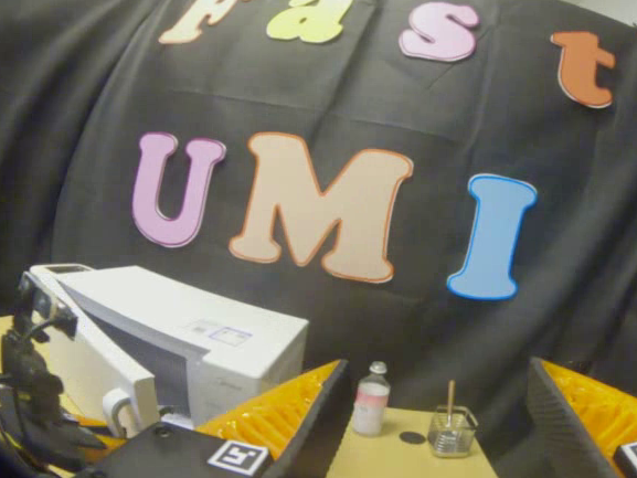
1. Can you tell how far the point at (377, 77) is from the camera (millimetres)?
743 millimetres
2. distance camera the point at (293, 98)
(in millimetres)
775 millimetres
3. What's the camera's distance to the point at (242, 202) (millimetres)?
797 millimetres
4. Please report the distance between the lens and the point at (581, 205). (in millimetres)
637 millimetres
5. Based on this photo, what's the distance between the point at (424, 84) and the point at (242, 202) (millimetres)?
515 millimetres
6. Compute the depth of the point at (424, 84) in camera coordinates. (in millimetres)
718 millimetres
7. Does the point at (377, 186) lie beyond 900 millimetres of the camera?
no
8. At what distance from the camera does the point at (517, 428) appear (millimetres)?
698 millimetres
